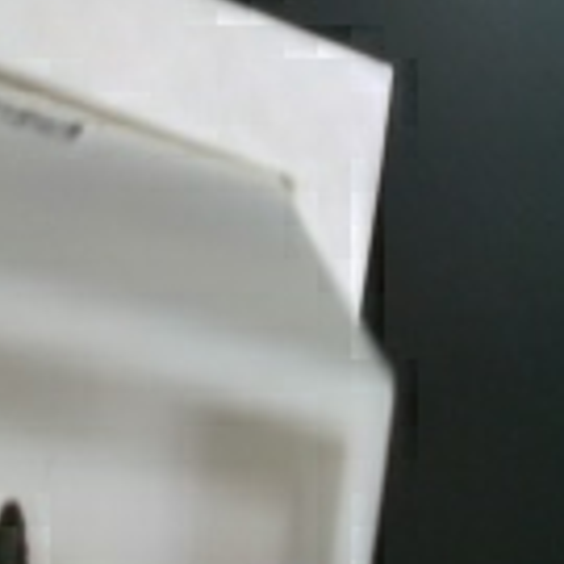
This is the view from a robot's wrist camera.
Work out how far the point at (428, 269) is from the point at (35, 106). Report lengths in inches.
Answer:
4.4 in.
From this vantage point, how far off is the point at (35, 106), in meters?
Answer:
0.149 m.
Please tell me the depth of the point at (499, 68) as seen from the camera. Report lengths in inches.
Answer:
7.6 in.
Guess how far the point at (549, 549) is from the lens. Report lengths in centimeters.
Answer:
21.4 cm.
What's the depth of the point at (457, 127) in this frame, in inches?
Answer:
7.6 in.
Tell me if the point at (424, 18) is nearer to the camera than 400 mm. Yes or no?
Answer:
Yes.
